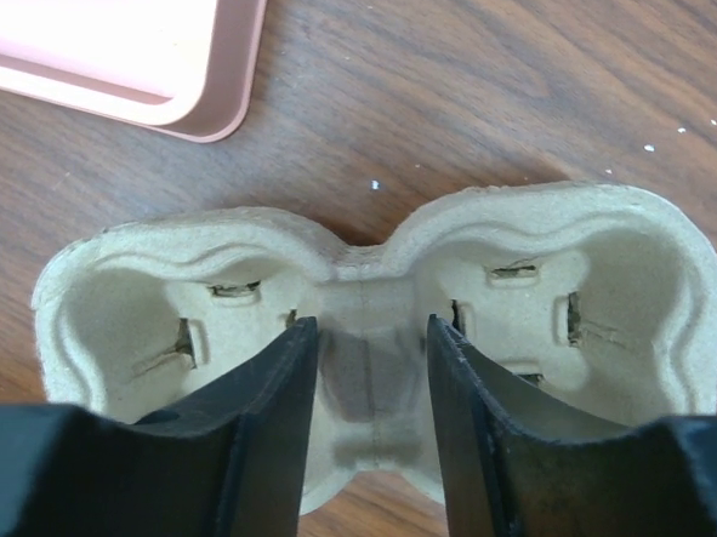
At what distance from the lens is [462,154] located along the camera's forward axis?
0.201 m

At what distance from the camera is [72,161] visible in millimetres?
217

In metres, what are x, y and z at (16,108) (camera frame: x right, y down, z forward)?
(-0.151, -0.071, 0.213)

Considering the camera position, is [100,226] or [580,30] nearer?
[580,30]

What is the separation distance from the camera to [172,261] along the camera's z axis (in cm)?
14.3

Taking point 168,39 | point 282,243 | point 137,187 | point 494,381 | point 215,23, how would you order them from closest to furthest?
point 494,381 → point 282,243 → point 215,23 → point 168,39 → point 137,187

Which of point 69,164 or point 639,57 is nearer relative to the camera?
point 639,57

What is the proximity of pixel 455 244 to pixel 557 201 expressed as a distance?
0.031 meters

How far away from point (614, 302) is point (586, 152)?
0.237 ft

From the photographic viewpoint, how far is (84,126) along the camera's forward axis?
0.213 meters

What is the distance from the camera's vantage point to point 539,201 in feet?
0.438

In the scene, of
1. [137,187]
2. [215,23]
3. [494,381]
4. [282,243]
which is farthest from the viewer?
[137,187]

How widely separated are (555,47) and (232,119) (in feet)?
0.447

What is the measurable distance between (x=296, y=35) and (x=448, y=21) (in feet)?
0.204

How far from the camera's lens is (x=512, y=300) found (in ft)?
0.574

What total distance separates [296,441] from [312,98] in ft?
0.480

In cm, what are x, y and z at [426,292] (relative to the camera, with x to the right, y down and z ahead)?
(2.2, 0.8, 15.3)

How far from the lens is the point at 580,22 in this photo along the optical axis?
0.609 feet

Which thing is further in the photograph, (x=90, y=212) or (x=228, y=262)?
(x=90, y=212)

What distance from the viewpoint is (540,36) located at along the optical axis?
188 mm

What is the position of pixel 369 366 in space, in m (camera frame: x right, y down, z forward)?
(0.003, 0.030, 0.145)

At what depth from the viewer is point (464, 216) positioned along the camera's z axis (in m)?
0.136

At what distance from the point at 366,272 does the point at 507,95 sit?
0.109 m
